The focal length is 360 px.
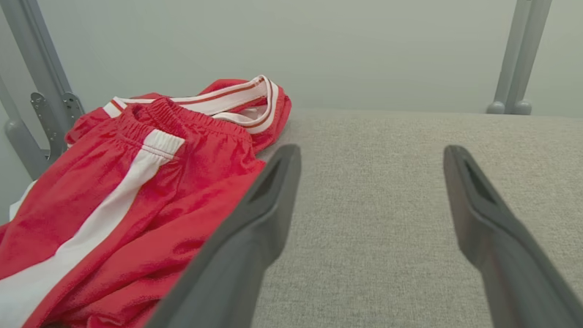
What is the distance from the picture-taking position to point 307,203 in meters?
0.31

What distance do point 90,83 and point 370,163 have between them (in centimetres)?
72.1

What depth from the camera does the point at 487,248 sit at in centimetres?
7.4

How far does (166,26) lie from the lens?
2.382 feet

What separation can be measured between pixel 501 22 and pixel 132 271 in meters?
0.69

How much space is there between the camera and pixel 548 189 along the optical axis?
0.29 meters

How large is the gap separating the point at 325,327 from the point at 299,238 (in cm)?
7.3

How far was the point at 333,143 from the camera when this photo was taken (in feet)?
1.26

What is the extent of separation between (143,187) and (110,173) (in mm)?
23

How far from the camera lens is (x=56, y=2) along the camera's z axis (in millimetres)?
735

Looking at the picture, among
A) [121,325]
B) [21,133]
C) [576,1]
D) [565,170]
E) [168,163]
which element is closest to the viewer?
[121,325]

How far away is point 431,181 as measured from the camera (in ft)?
1.04

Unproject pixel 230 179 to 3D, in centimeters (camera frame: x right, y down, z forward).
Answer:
(-4.8, 1.2, 30.2)

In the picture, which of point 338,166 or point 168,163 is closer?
point 168,163

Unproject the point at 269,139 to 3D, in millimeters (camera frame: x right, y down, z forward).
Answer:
(-21, -26, 375)

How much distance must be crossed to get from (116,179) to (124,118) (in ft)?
0.20

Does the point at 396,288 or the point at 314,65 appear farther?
the point at 314,65

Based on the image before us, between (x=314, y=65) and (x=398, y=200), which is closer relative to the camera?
(x=398, y=200)

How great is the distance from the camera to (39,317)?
8.61 inches

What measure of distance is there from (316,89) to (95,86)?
0.48 meters

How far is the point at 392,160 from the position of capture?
1.149 ft

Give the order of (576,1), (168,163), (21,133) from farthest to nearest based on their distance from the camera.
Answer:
(21,133) > (576,1) > (168,163)

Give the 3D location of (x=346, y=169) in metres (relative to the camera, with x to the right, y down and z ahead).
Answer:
(0.054, 0.005, 0.345)
